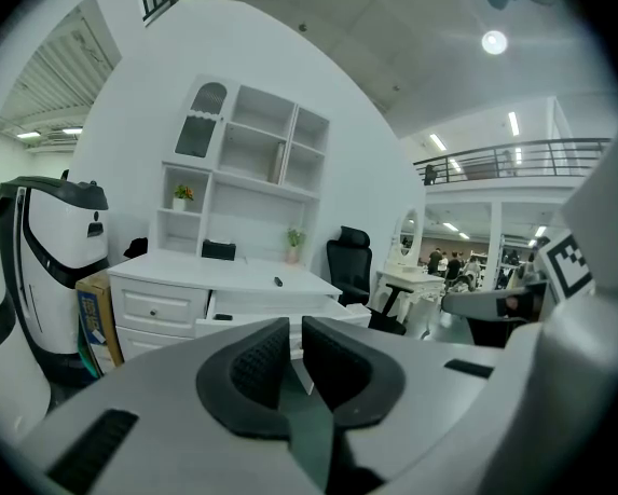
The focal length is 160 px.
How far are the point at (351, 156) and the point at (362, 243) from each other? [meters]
about 0.84 metres
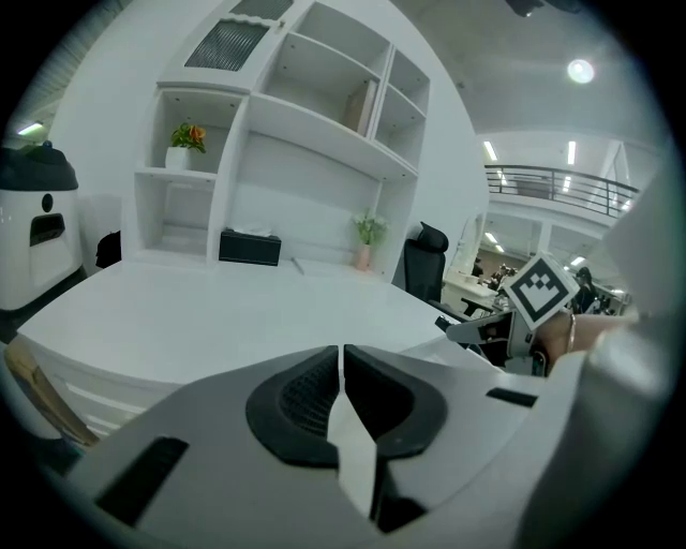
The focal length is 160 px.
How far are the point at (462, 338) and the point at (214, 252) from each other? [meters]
about 0.62 metres
